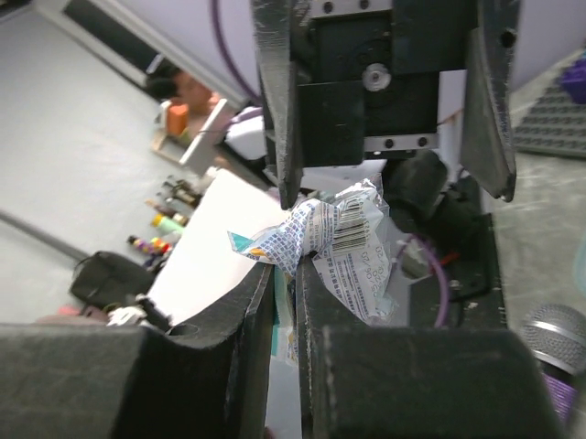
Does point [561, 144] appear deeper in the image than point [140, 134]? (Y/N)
N
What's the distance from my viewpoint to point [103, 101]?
3.03 m
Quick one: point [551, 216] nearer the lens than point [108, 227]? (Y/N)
Y
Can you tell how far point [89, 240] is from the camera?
2.63 m
